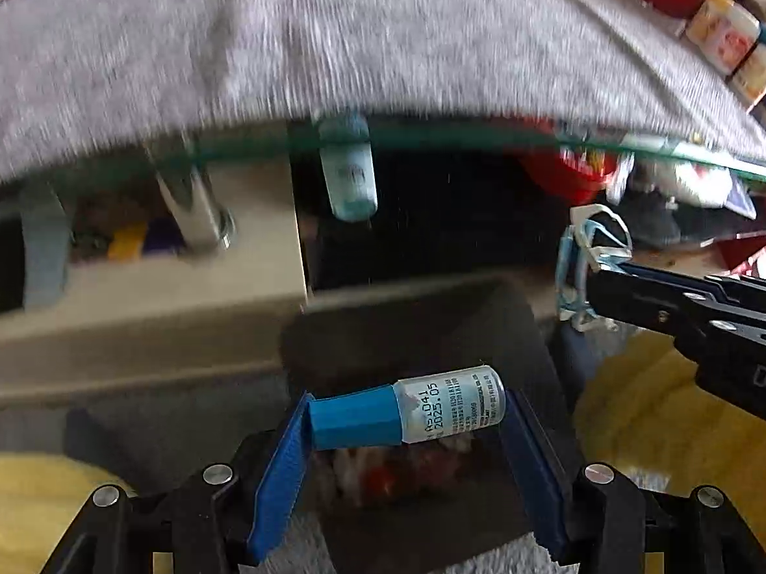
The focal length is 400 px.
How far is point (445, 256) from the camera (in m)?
0.333
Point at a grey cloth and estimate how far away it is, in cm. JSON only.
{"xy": [205, 28], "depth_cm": 15.8}
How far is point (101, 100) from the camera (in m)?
0.125
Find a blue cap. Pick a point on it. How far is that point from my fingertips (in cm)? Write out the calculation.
Where the fingertips would meet: at (410, 400), depth ≈ 13.1 cm
Blue cap: at (364, 418), depth ≈ 10.3 cm
Forward = object depth - fingertip depth = 10.3 - 13.1 = -2.8 cm
Right of the fingertips ≈ -1.2 cm
Down from the fingertips ≈ -0.2 cm
Total distance = √(forward² + right² + down²) = √((-2.8)² + (-1.2)² + (-0.2)²) = 3.1 cm
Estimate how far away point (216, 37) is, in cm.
15.5
